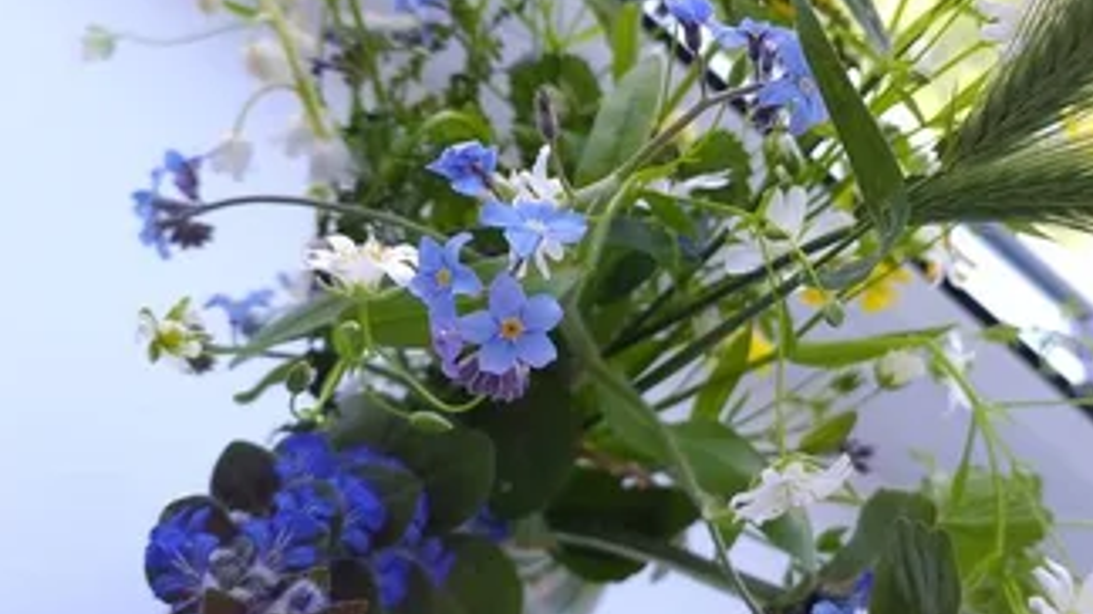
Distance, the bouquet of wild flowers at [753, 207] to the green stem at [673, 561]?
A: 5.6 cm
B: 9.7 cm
A
